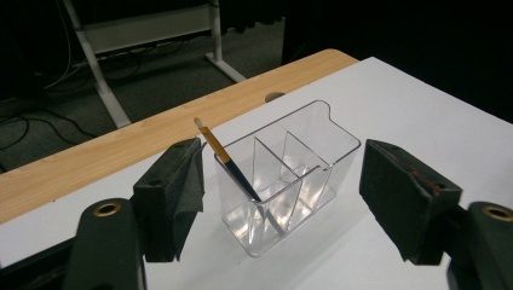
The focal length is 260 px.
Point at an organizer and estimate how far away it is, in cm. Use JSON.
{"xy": [293, 157], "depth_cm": 26.7}
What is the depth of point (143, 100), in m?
1.514
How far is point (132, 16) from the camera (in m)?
1.429
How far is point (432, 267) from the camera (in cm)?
25.6
